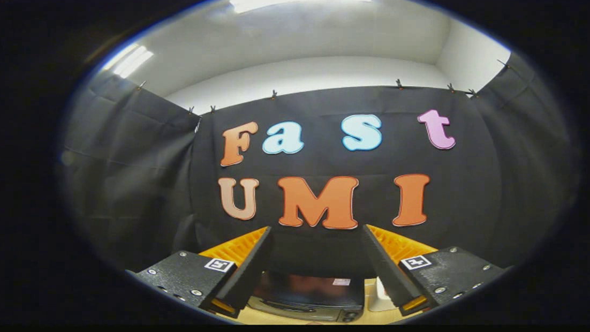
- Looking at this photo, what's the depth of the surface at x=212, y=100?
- 228.2 cm
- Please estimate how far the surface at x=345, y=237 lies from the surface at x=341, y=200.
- 20.7 cm
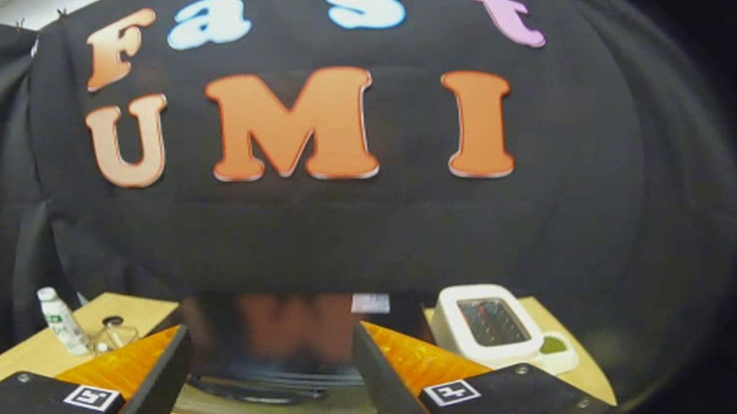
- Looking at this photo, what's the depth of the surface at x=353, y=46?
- 69.2 cm
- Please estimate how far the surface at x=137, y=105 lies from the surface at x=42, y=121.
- 47.0 cm
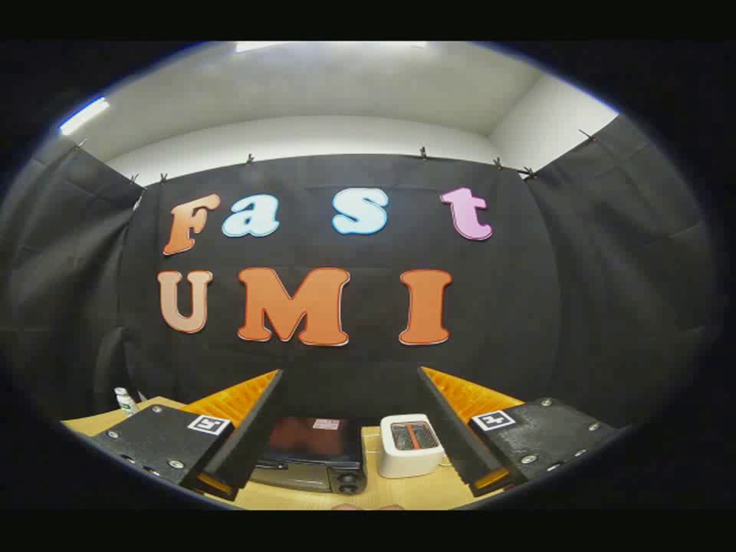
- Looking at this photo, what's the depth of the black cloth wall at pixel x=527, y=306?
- 85.5 cm
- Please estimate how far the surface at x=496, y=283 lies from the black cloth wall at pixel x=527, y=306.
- 18.5 cm
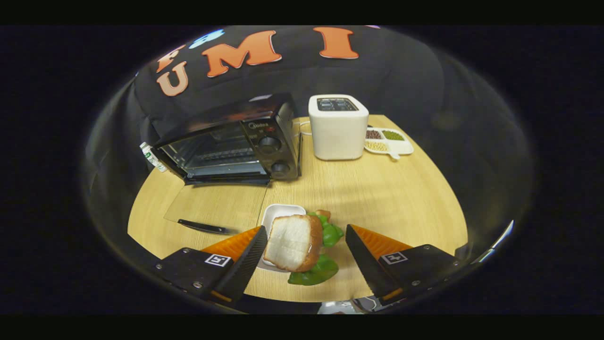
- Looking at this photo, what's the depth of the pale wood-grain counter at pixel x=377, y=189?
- 28.1 cm
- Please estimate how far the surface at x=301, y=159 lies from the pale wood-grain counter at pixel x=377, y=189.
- 19.2 cm
